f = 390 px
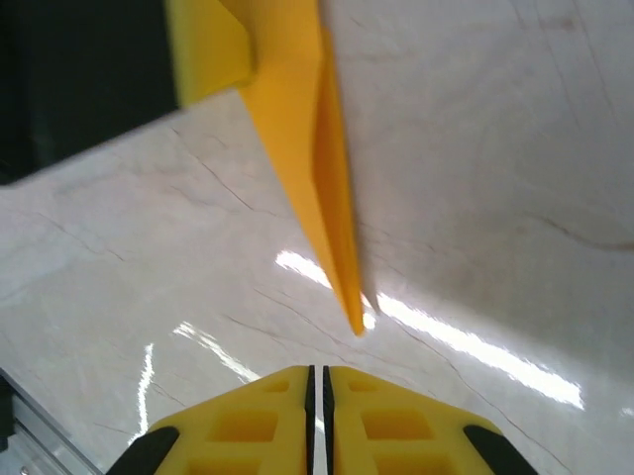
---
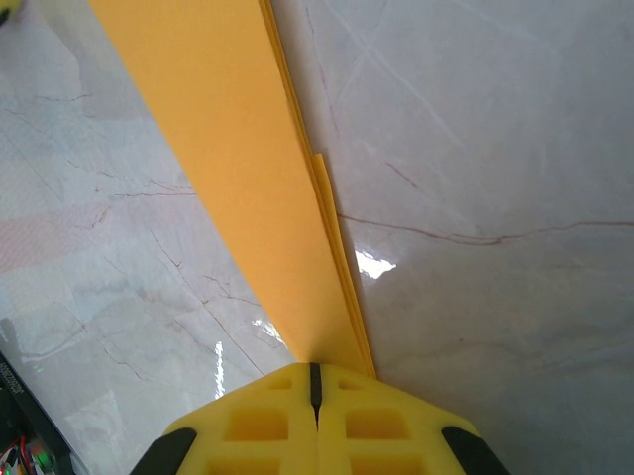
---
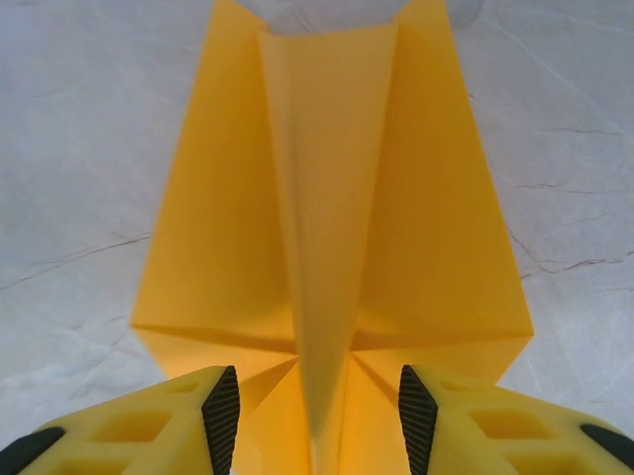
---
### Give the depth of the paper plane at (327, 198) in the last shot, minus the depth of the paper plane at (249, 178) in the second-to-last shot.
40 mm

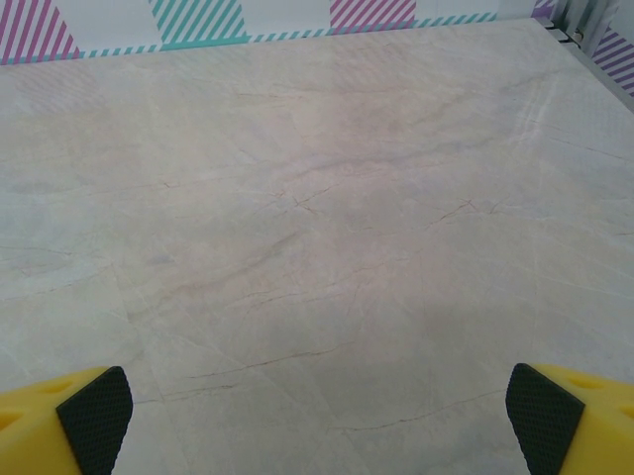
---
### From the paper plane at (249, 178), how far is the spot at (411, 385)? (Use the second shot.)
55 mm

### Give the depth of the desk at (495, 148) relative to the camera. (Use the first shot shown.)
101 mm

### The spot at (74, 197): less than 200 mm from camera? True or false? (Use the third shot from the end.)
true

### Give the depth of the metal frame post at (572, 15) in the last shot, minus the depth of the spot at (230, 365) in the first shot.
214 mm

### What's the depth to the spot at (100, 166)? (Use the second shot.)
135 mm

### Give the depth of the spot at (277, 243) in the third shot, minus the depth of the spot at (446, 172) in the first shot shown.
20 mm

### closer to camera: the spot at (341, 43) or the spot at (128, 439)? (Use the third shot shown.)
the spot at (128, 439)

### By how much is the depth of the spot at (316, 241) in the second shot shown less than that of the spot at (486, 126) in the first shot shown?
22 mm

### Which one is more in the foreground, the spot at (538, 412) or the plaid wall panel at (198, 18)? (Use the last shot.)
the spot at (538, 412)

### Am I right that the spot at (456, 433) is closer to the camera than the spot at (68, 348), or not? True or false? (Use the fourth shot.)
true

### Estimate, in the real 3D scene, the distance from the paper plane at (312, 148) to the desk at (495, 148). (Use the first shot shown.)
54 mm

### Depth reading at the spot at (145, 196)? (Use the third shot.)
129 mm

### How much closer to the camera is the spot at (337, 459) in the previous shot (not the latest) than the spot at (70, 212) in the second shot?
25 mm

